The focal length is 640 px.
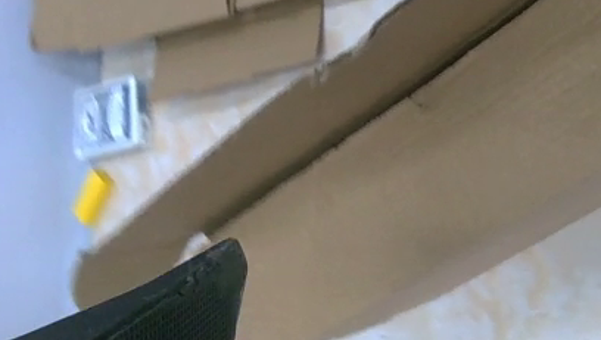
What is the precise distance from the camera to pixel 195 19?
21.58 inches

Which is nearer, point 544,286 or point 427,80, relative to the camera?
point 427,80

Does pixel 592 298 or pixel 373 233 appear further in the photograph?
pixel 592 298

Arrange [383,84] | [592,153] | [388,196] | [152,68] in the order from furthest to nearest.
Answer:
[152,68]
[388,196]
[383,84]
[592,153]

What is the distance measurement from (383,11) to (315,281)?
277 mm

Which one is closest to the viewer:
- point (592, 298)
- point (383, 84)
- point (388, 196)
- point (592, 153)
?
point (592, 153)

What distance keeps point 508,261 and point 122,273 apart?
0.752 feet

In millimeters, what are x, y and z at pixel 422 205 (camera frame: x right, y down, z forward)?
(45, 13, 232)

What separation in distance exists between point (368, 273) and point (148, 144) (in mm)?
431

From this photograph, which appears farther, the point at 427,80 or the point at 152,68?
the point at 152,68

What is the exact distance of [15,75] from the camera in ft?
2.204

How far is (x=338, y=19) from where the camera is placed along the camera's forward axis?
50.1 centimetres

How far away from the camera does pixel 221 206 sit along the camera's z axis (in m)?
0.277

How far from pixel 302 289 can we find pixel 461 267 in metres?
0.065

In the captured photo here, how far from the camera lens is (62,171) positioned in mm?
703

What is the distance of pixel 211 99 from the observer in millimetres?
587

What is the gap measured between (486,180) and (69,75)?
1.910 feet

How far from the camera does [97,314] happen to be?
0.107m

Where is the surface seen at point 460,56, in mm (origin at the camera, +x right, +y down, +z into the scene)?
(57, -40, 221)

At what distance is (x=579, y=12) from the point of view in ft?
0.638

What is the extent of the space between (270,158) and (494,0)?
102 mm

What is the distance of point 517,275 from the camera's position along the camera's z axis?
38.7 cm

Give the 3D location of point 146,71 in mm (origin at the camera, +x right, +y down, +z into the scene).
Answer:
(-139, -93, 642)
